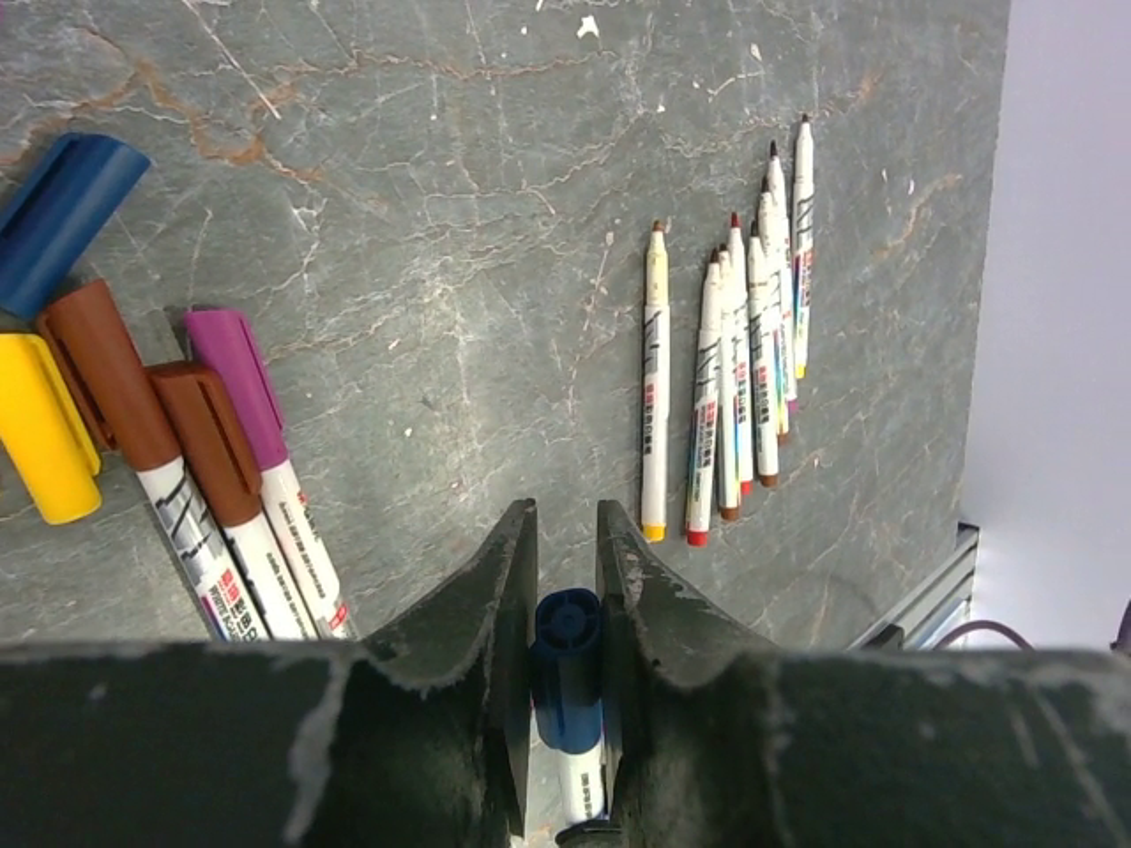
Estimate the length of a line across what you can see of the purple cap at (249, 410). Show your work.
Real size: about 4.1 cm
Endpoints: (209, 309), (272, 467)
Apparent size = sqrt((272 - 209)^2 + (467 - 309)^2) = 170 px
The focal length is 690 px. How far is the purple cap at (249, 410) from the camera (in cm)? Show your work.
Depth = focal length * real size / apparent size = 690 * 4.1 / 170 = 16.6 cm
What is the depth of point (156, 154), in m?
0.15
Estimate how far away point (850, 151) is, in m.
0.39
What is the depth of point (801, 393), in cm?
39.0
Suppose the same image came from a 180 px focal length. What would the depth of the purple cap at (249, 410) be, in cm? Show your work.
Depth = focal length * real size / apparent size = 180 * 4.1 / 170 = 4.3 cm
